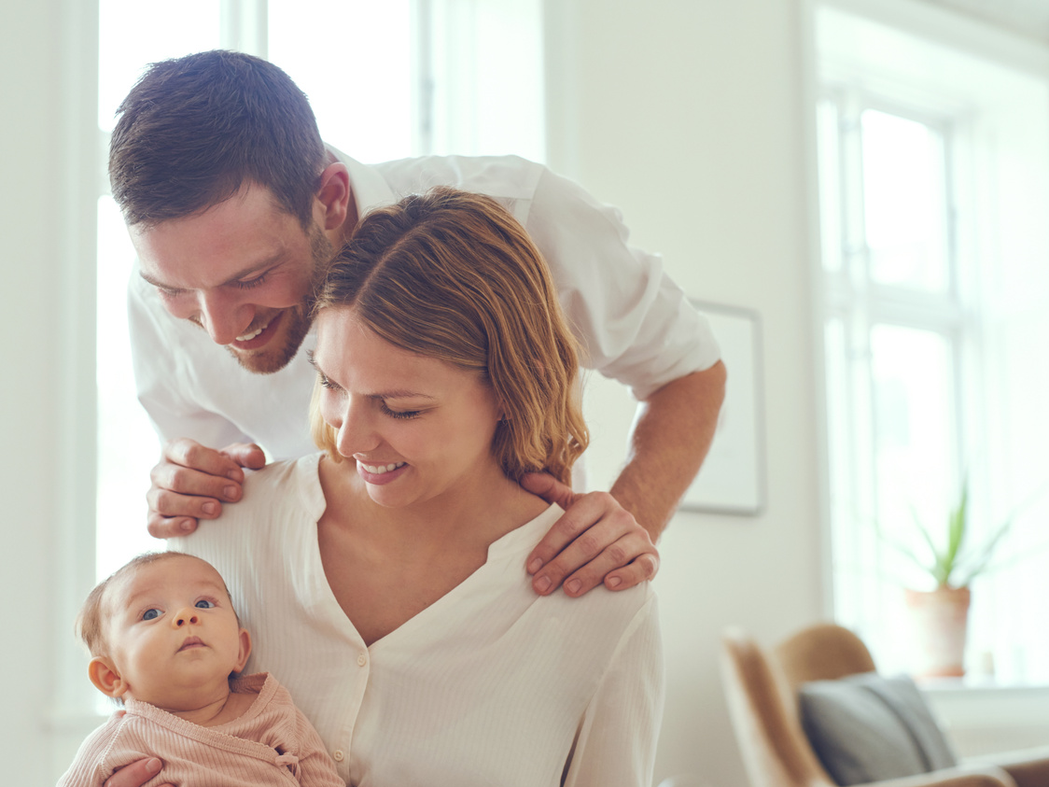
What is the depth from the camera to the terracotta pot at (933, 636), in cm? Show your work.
Edges: (939, 587), (939, 676)
Real size across the line of sight ≈ 36.4 cm
Size in the image = 676 - 587 = 89 px
Focal length ≈ 1200 px
Distance from the camera = focal length * real size / size in the image = 1200 * 36.4 / 89 = 490.8 cm
